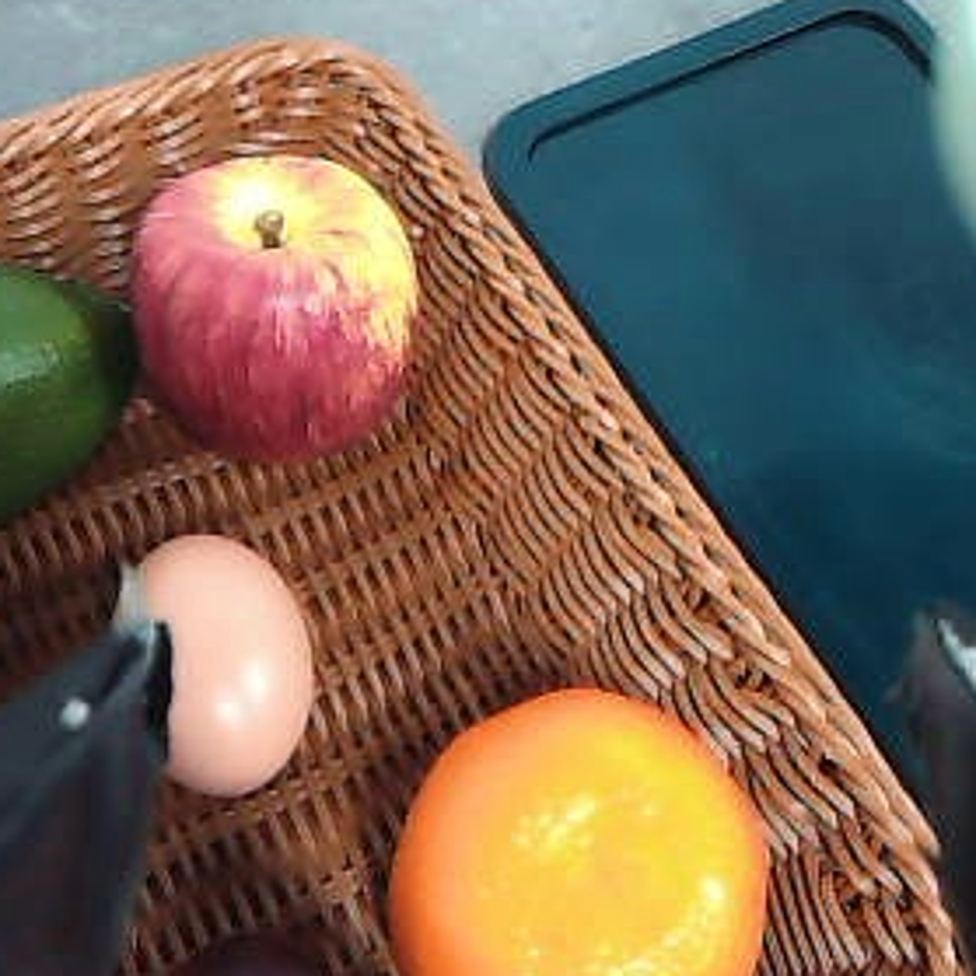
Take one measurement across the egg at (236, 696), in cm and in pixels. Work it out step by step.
Real size ≈ 5.8 cm
Edges: (204, 536), (256, 789)
Size in the image = √((256 − 204)² + (789 − 536)²) = 258 px
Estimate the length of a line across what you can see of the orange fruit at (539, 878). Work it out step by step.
Real size ≈ 7.5 cm
Edges: (403, 833), (758, 951)
Size in the image = √((758 − 403)² + (951 − 833)²) = 374 px
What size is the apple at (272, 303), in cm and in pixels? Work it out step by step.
Real size ≈ 7.5 cm
Edges: (272, 155), (272, 460)
Size in the image = 460 − 155 = 305 px
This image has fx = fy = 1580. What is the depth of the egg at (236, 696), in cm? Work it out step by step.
Depth = focal length × real size / size in the image = 1580 × 5.8 / 258 = 35.5 cm
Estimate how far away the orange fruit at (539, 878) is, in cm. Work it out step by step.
Depth = focal length × real size / size in the image = 1580 × 7.5 / 374 = 31.7 cm
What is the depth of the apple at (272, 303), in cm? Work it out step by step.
Depth = focal length × real size / size in the image = 1580 × 7.5 / 305 = 38.9 cm
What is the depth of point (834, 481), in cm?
44.2
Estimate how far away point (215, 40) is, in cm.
51.5
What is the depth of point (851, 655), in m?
0.414
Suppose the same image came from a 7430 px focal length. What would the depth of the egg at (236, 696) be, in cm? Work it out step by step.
Depth = focal length × real size / size in the image = 7430 × 5.8 / 258 = 167.0 cm
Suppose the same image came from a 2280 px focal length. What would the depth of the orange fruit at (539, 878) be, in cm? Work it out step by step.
Depth = focal length × real size / size in the image = 2280 × 7.5 / 374 = 45.7 cm
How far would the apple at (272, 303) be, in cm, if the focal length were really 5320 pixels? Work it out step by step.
Depth = focal length × real size / size in the image = 5320 × 7.5 / 305 = 130.8 cm
